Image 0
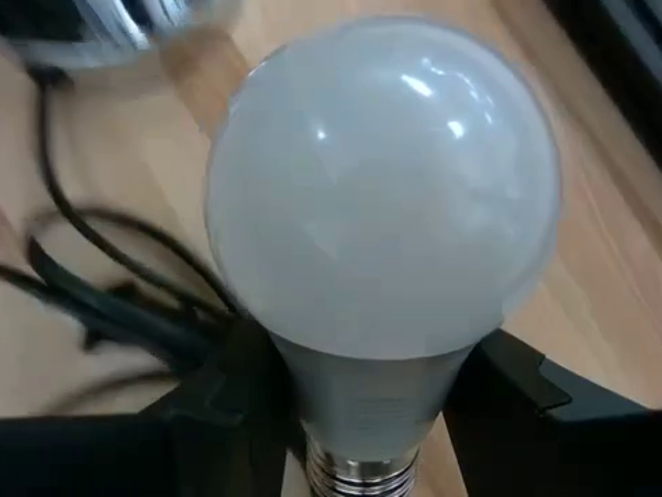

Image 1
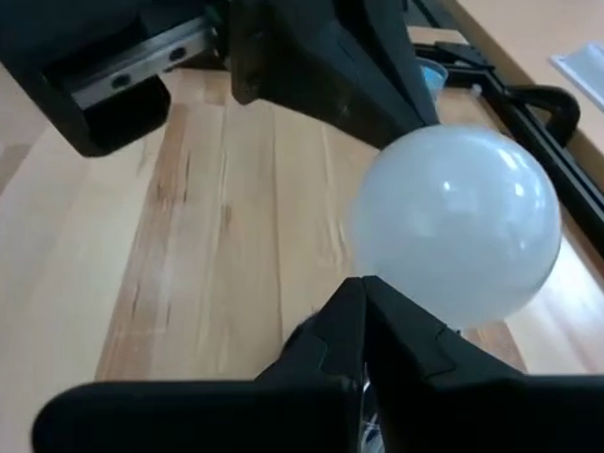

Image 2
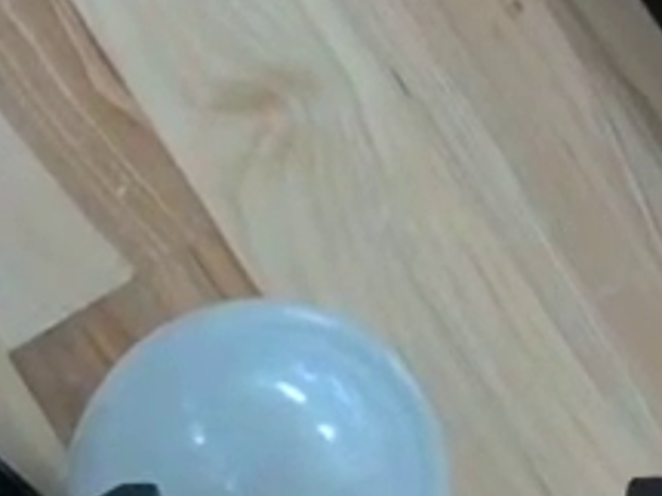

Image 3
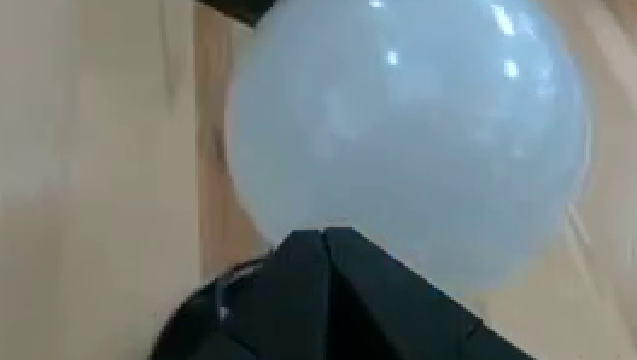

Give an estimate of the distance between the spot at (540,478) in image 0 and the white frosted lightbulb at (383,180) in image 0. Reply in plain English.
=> Straight line: 4.7 cm.
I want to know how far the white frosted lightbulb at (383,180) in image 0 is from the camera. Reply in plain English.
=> The camera is 5.7 cm from the white frosted lightbulb at (383,180) in image 0.
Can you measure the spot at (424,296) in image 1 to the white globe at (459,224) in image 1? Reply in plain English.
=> Somewhere around 2.4 cm.
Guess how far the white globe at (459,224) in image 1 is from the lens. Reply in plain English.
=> It's roughly 11.1 cm from the lens.
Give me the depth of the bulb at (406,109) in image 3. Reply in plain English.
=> Roughly 12.3 cm.
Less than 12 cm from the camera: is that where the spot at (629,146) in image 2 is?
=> no
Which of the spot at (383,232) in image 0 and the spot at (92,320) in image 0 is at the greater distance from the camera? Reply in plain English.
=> It would be the spot at (92,320) in image 0.
